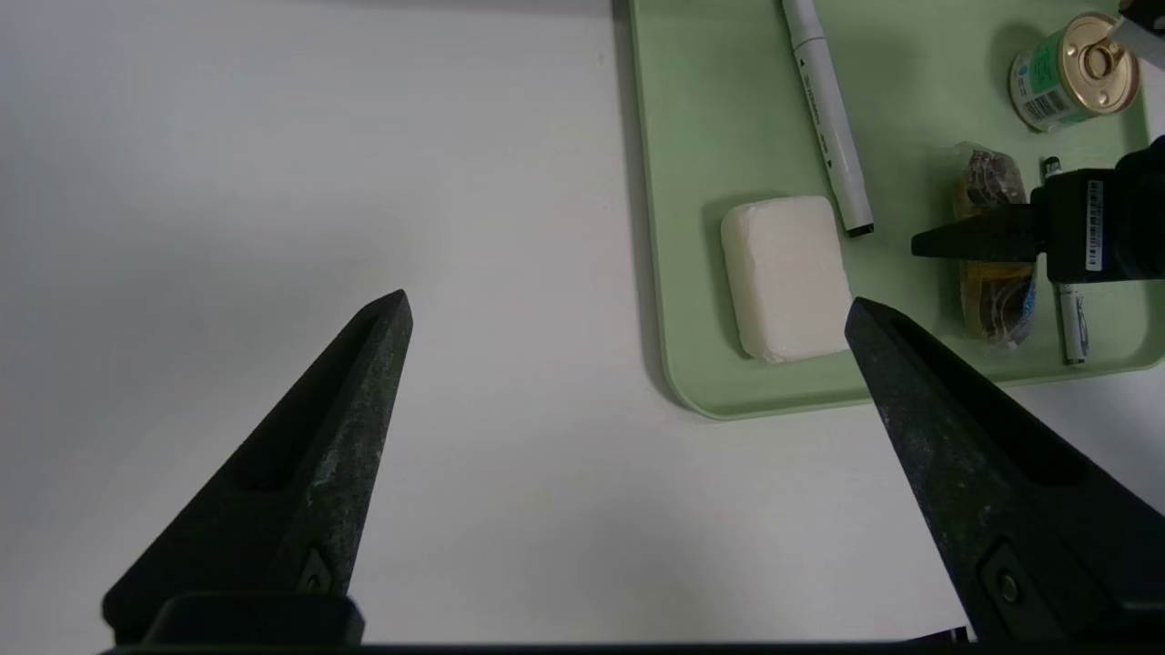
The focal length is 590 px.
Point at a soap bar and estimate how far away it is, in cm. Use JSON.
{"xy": [778, 233], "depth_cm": 30.6}
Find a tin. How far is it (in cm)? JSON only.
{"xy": [1078, 74], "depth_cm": 36.4}
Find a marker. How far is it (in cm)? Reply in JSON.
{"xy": [811, 51], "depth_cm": 33.8}
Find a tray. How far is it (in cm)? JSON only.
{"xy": [924, 51], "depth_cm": 37.6}
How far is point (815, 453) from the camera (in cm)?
33.4
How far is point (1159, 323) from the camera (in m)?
0.41
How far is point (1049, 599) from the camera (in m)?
0.07
